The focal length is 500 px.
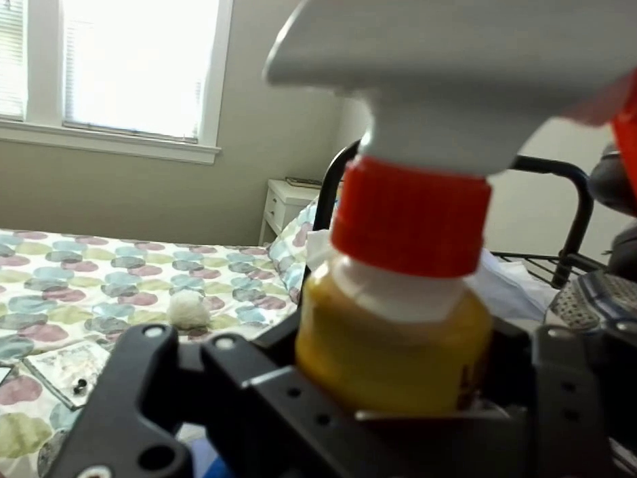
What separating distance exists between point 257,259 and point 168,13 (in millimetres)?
1514

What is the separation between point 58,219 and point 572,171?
287.9cm

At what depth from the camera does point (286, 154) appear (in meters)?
3.16

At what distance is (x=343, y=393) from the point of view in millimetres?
113

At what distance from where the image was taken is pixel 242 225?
3179 millimetres

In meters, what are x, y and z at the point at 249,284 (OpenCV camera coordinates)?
(-0.290, 0.189, 2.047)

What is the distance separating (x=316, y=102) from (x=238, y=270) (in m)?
1.41

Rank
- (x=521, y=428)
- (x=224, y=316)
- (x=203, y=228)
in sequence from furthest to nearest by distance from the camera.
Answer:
(x=203, y=228) > (x=224, y=316) > (x=521, y=428)

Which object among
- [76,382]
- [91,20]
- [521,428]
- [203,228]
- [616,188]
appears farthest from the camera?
[203,228]

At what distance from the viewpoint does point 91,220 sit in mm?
2850

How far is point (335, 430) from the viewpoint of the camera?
84mm

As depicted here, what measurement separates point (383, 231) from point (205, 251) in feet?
7.53

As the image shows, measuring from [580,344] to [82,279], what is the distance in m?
1.94

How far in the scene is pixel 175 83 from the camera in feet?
9.42

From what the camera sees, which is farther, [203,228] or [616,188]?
[203,228]

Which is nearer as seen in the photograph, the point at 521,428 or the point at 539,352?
the point at 521,428

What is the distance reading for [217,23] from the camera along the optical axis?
2.80 meters

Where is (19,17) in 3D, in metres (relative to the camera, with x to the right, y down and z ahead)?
(-1.562, -1.158, 2.502)

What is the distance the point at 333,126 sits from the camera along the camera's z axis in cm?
321.3

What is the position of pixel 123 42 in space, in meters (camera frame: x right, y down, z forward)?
(-1.090, -1.100, 2.713)

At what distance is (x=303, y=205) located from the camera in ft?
9.11

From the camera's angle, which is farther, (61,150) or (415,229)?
(61,150)

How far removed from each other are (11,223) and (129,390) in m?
3.12
